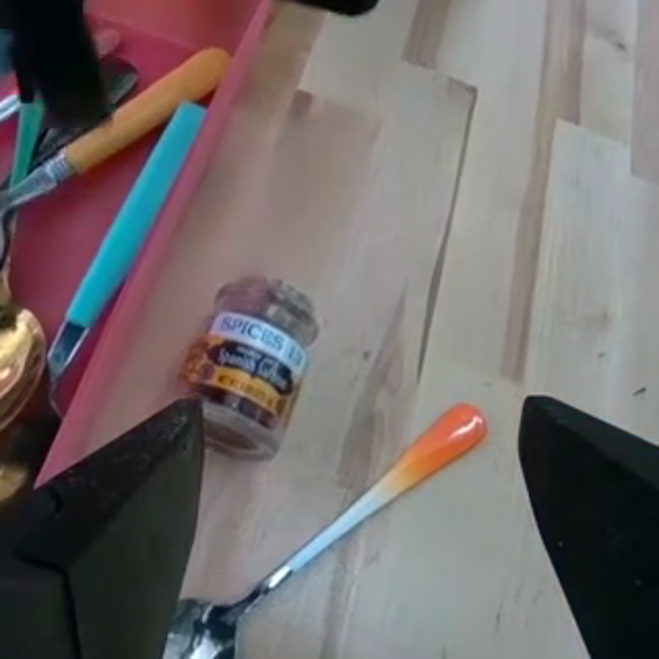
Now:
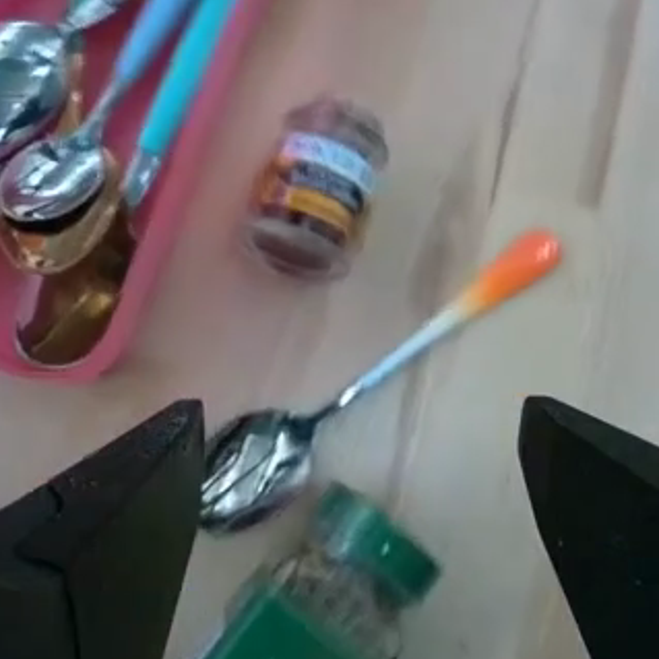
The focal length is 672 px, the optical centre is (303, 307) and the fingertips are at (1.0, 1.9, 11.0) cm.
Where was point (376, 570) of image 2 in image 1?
out of view
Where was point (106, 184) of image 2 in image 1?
[30, 355]
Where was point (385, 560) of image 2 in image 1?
out of view
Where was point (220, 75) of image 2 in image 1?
[153, 250]
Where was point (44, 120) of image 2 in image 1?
out of view
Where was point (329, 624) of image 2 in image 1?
out of view
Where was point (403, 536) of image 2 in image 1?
out of view
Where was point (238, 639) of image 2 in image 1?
out of view
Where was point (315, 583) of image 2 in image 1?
out of view
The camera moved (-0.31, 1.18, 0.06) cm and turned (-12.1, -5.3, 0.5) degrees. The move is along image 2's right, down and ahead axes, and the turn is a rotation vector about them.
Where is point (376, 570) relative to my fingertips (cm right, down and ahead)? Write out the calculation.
Same point in image 1: out of view, so can't triangulate
Depth ≈ 18.9 cm
Right of the camera = (x − centre x) × depth / focal length = (376 − 303) × 18.9 / 672 = 2.1 cm
Down from the camera = (y − centre y) × depth / focal length = (570 − 307) × 18.9 / 672 = 7.4 cm
From the fingertips = (right, down, depth) − fingertips = (2.1, 7.4, 18.9) − (1.0, 1.9, 11.0) = (1.1, 5.5, 7.9) cm
Between the fingers? no
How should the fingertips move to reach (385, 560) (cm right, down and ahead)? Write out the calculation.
Same point in image 1: out of view, so can't triangulate
Depth ≈ 19.0 cm
Right of the camera = (x − centre x) × depth / focal length = (385 − 303) × 19.0 / 672 = 2.3 cm
Down from the camera = (y − centre y) × depth / focal length = (560 − 307) × 19.0 / 672 = 7.2 cm
From the fingertips = (right, down, depth) − fingertips = (2.3, 7.2, 19.0) − (1.0, 1.9, 11.0) = (1.3, 5.3, 8.0) cm
Between the fingers? no
